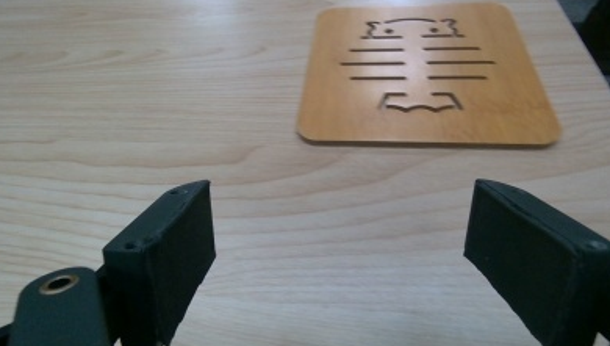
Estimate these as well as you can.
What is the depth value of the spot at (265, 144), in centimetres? 19.5 centimetres.
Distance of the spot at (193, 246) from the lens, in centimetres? 8.4 centimetres.
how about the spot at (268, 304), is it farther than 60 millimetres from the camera Yep.
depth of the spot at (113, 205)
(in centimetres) 18.1 centimetres.
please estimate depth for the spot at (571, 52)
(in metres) 0.214 metres.
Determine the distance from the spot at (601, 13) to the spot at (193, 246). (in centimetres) 152.1 centimetres.
